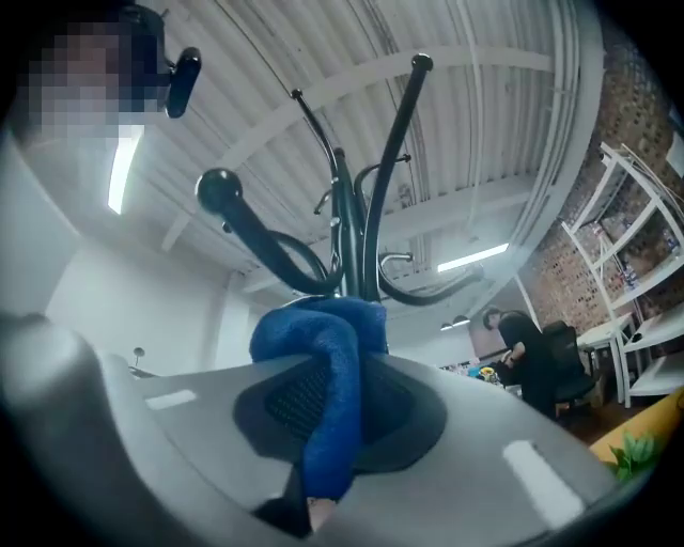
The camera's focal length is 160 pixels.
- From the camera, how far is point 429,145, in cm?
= 127.8
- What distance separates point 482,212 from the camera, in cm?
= 159.0
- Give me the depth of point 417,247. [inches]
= 105.5
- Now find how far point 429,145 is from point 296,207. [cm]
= 164.8
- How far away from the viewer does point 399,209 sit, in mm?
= 2003
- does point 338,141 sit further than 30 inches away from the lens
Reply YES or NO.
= YES
